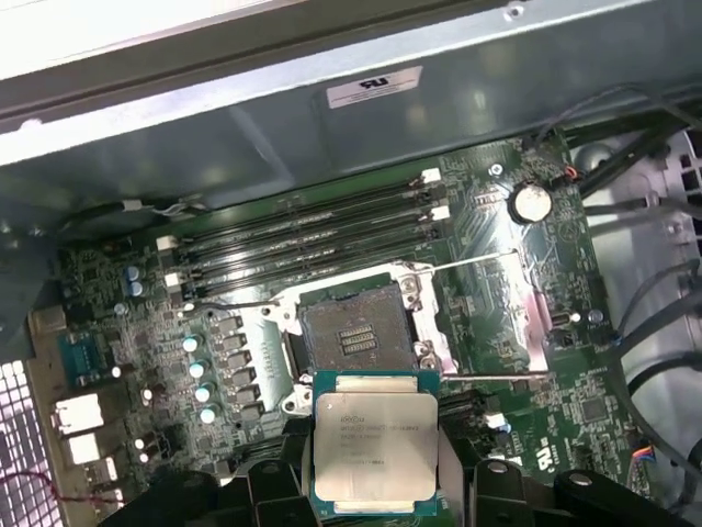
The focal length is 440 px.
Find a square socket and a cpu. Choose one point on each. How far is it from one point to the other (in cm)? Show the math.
Square socket: at (351, 335), depth ≈ 24.8 cm
Cpu: at (375, 440), depth ≈ 14.7 cm
Difference in the image plane ≈ 2.2 cm
Depth difference = 24.8 − 14.7 = 10.1 cm
Straight-line distance = √(difference in the image plane² + depth difference²) = √(2.2² + 10.1²) = 10.3 cm
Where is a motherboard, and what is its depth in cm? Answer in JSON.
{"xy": [570, 363], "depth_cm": 25.0}
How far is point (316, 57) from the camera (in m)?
0.101
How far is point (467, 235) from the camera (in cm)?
25.0
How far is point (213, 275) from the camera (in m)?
0.250
